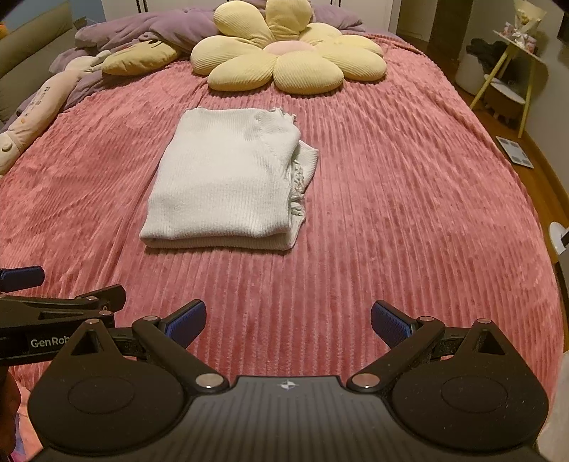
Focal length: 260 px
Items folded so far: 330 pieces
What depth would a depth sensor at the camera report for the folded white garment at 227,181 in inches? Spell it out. twelve inches
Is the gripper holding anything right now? No, the black gripper's jaws are open and empty.
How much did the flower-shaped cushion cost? Can't tell from the photo.
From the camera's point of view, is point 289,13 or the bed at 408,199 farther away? point 289,13
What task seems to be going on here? It looks like laundry is being folded on a bed.
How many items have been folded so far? So far, 330 pieces have been folded.
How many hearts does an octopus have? Three hearts
